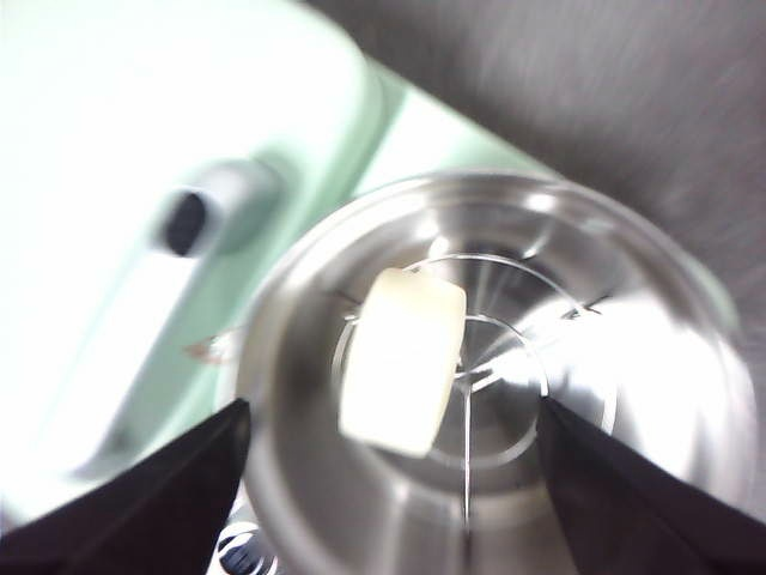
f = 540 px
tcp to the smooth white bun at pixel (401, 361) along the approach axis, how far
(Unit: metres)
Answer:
0.051 metres forward.
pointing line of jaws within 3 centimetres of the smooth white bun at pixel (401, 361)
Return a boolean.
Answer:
True
